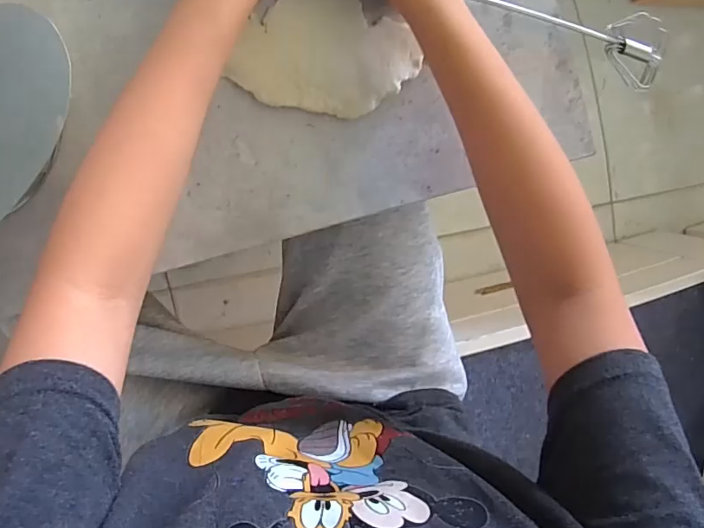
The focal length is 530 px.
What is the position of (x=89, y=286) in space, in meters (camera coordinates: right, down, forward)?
(-0.121, 0.011, 0.226)

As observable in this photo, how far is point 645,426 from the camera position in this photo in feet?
0.712

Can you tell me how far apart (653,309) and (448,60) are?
1.697ft

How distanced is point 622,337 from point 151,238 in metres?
0.249

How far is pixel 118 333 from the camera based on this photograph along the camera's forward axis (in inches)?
9.20

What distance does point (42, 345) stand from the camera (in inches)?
7.95

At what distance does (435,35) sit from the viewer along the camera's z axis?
0.285 meters

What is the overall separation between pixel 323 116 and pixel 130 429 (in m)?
0.316

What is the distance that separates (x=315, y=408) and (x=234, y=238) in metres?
0.135

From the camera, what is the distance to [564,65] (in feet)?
1.217

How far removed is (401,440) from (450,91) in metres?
0.208

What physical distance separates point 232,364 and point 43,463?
263mm

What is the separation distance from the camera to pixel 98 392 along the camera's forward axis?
208 mm

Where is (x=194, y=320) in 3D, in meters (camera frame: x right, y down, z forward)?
(-0.251, 0.092, 0.827)

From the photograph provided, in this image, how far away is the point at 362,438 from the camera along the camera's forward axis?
1.062ft

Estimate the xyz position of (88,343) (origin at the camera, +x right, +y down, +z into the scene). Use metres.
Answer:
(-0.115, 0.036, 0.212)

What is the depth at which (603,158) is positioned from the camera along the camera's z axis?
0.897 metres

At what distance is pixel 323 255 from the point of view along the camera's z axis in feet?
1.382
